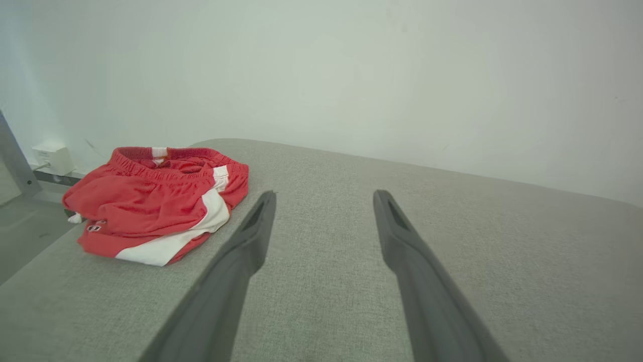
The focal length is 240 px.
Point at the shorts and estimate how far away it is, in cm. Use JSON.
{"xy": [155, 205], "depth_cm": 26.5}
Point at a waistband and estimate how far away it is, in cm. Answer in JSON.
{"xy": [166, 153], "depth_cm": 35.7}
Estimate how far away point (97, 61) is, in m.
0.594
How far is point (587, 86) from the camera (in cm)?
52.2
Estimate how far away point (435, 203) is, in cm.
35.5
